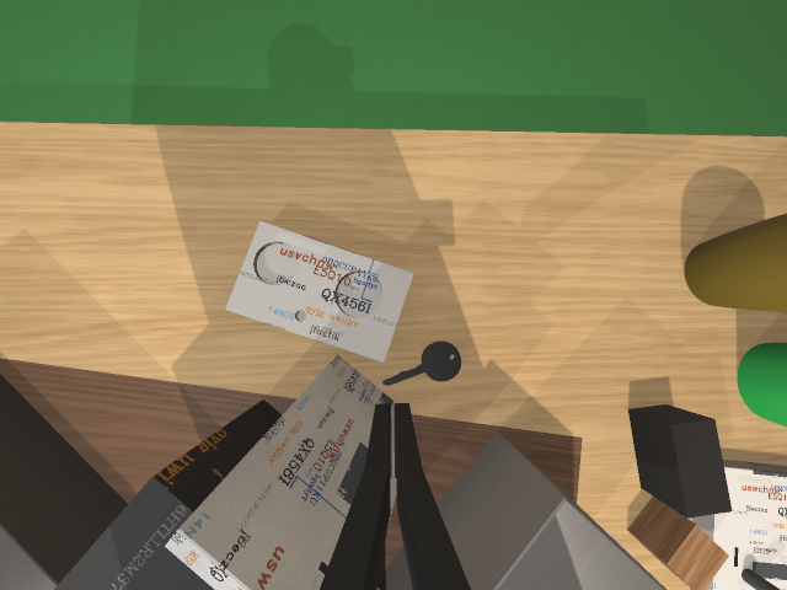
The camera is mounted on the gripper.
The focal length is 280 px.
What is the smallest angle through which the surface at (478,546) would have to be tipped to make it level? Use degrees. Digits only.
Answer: 90
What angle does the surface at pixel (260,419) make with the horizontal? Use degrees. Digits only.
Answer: 90
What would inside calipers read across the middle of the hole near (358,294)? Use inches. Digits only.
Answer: 1.3
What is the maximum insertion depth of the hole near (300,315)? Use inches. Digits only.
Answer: 0.2
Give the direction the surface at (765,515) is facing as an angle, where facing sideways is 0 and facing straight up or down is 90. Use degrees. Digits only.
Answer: 90
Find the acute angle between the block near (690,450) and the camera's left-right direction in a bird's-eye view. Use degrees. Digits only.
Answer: 84
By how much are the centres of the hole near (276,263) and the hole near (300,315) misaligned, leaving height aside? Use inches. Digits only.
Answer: 1.5
